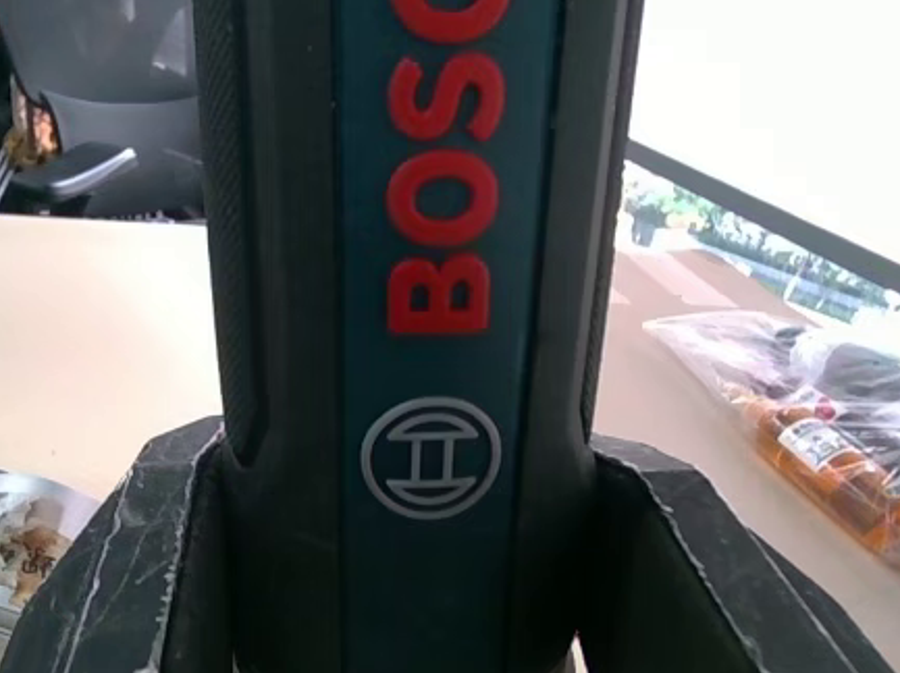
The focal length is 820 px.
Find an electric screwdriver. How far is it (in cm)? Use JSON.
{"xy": [416, 28], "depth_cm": 5.7}
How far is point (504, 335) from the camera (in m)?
0.064
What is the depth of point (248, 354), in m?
0.068
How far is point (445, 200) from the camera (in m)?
0.060
